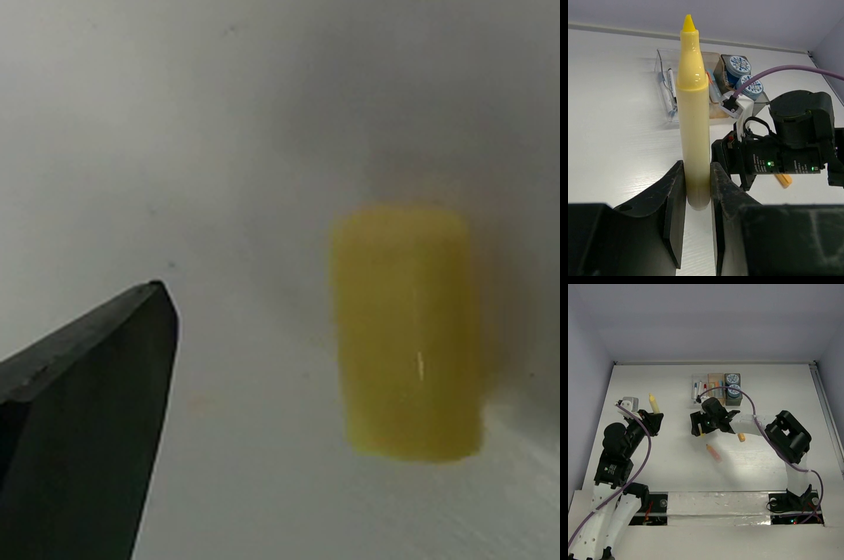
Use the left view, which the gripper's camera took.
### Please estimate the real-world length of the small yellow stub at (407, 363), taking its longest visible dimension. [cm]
4.3 centimeters

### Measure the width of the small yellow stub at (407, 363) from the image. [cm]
2.4 centimeters

